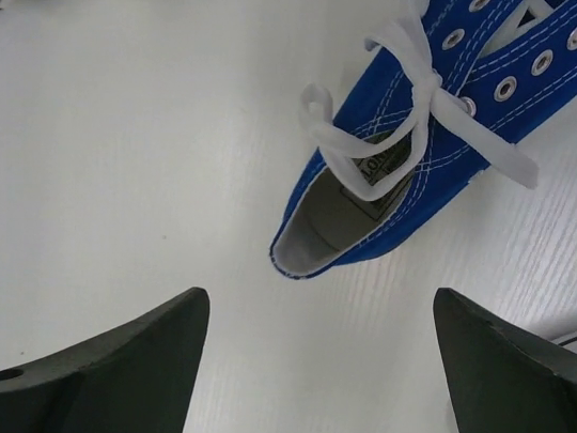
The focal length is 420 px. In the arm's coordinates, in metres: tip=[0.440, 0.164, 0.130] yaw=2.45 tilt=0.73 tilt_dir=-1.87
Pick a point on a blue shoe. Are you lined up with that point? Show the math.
Blue shoe: pixel (465, 77)
Going straight down, the gripper lands at: (349, 267)
Gap right in the image ≈ 0.043 m
Gap up in the image ≈ 0.076 m
Image right, in the arm's axes = (cos(yaw), sin(yaw)) = (cos(2.45), sin(2.45)) = (-0.770, 0.638)
Image up, in the arm's axes = (-sin(yaw), cos(yaw)) = (-0.638, -0.770)
Move = gap right · image right + gap up · image up = 0.043 · (-0.770, 0.638) + 0.076 · (-0.638, -0.770) = (-0.082, -0.031) m
Target = tip + move = (0.440, 0.164) + (-0.082, -0.031) = (0.358, 0.133) m
Distance to move = √((-0.082)² + (-0.031)²) = 0.088 m
Lined up (within 0.02 m)? 0.088 ≥ 0.02, so no
